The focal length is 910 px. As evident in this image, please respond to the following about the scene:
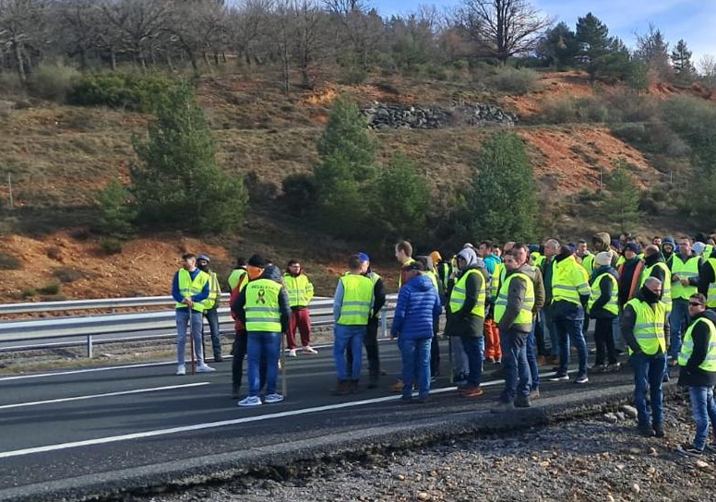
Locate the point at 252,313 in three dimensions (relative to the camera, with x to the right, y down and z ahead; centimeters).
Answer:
(-124, 74, 1097)

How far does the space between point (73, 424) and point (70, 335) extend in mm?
7398

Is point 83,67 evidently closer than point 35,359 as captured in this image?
No

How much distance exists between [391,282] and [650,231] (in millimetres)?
16324

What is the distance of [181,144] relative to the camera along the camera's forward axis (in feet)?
107

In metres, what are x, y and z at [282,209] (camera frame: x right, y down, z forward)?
(-3.27, -1.84, 40.46)

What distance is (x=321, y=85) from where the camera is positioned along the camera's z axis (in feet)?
204

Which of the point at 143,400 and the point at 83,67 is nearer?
the point at 143,400

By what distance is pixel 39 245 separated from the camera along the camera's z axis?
33.7 metres

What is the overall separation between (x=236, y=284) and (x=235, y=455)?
427 cm

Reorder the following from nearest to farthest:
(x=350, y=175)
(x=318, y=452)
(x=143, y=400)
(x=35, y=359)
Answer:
(x=318, y=452)
(x=143, y=400)
(x=35, y=359)
(x=350, y=175)

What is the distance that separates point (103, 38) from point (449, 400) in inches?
2251

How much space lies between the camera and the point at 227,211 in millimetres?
34506

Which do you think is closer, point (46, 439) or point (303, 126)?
point (46, 439)

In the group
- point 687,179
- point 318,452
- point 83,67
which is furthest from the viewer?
point 83,67

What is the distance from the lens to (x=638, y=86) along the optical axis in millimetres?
71402

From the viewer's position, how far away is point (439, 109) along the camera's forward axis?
200ft

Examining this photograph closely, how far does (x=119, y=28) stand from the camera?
62797mm

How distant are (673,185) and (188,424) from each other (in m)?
45.9

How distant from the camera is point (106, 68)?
2466 inches

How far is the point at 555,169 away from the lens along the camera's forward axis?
51721 mm

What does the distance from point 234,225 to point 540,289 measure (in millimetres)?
25061

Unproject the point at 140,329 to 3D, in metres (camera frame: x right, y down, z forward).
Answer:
(-4.34, 1.58, 18.75)
